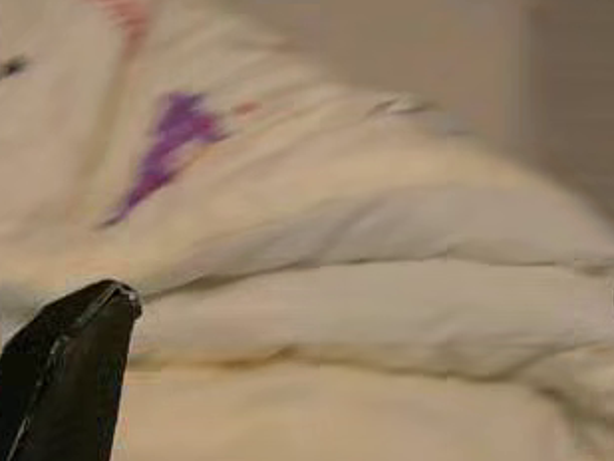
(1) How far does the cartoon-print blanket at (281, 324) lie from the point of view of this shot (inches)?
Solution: 17.8
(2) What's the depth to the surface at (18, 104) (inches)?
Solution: 22.3
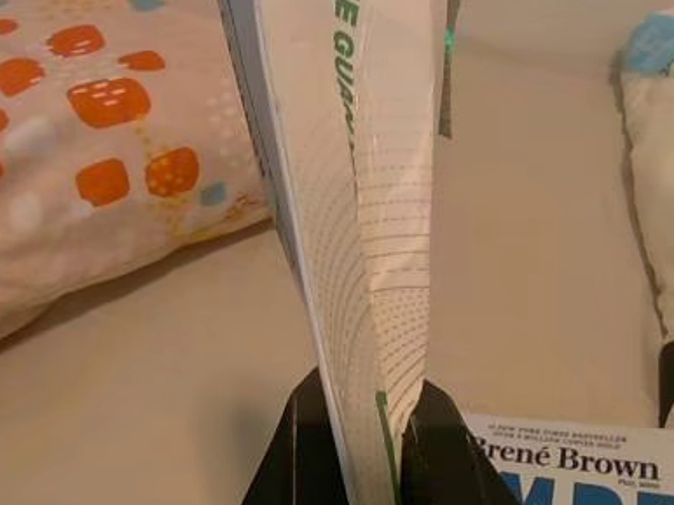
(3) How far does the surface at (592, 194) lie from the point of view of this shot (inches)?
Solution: 24.3
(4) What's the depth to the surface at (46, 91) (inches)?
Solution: 15.7
